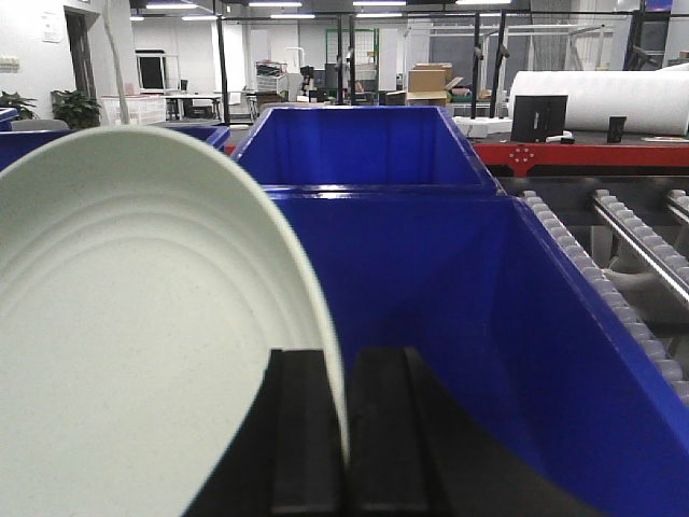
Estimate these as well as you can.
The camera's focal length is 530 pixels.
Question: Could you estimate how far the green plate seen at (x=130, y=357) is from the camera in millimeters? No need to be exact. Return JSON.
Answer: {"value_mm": 185}

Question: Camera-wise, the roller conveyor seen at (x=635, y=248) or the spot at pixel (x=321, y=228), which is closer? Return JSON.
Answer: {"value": "spot at pixel (x=321, y=228)"}

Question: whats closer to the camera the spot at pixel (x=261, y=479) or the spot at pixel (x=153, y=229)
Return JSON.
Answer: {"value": "spot at pixel (x=261, y=479)"}

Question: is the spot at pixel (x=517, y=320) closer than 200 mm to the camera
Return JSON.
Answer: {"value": false}

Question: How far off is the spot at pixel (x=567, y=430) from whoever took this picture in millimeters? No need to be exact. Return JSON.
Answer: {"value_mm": 427}

